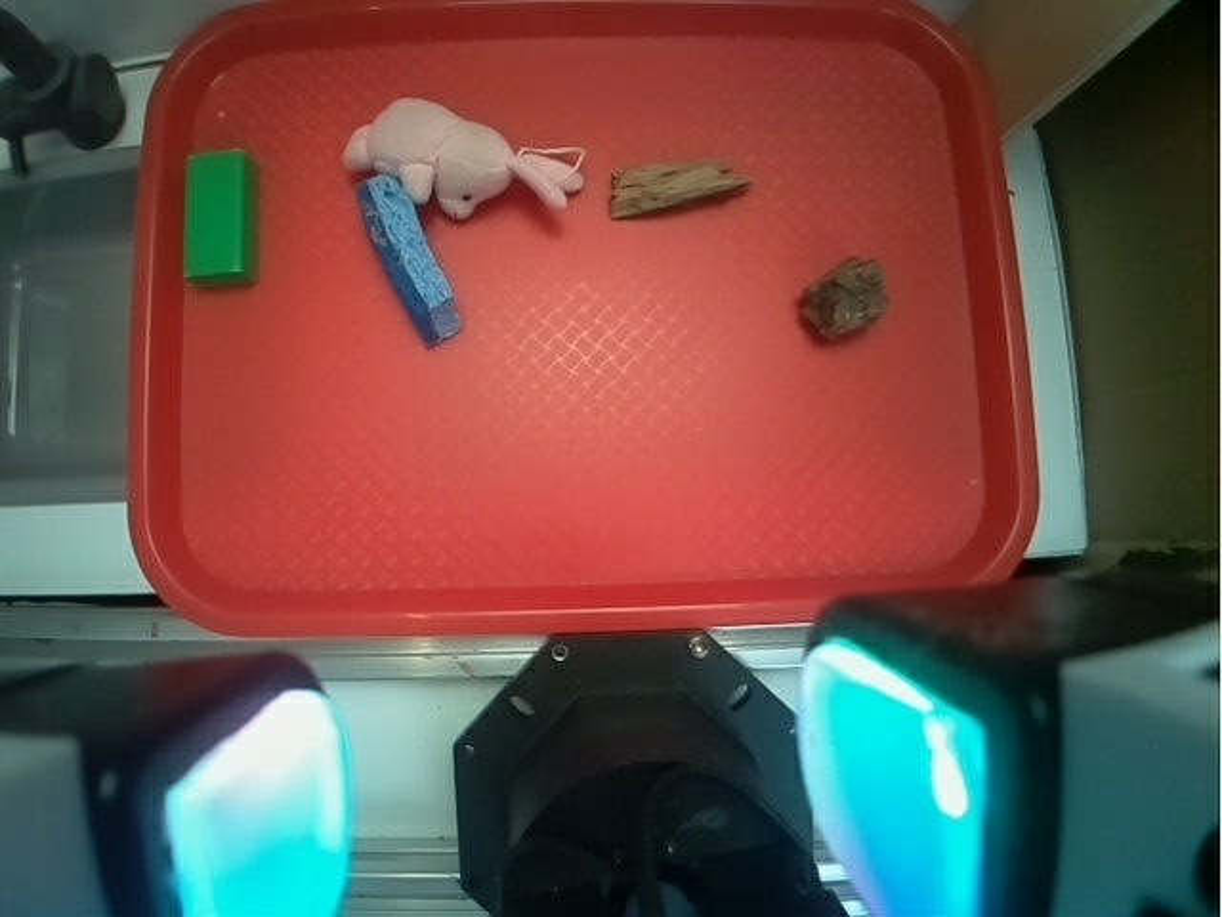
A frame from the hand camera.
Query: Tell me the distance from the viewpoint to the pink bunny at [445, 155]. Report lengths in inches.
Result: The pink bunny at [445, 155] sits about 11.5 in away.
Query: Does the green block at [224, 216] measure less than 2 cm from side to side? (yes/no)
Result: No.
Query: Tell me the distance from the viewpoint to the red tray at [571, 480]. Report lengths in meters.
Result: Depth: 0.304 m.
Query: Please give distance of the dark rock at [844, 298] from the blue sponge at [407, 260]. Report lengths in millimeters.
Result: Approximately 208 mm.
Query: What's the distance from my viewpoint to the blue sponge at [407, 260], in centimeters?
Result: Estimated at 29.1 cm.
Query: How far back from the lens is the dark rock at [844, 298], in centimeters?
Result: Approximately 29.8 cm.
